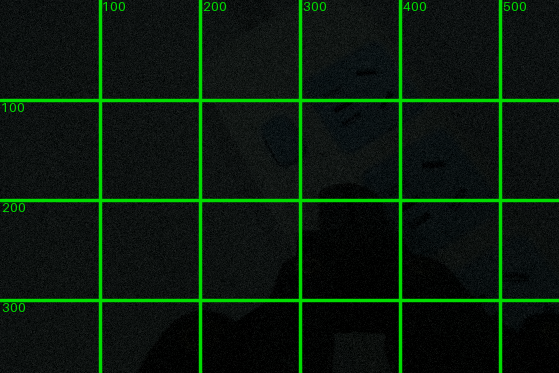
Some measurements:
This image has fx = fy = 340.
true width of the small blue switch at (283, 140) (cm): 1.2
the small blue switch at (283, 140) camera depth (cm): 12.0
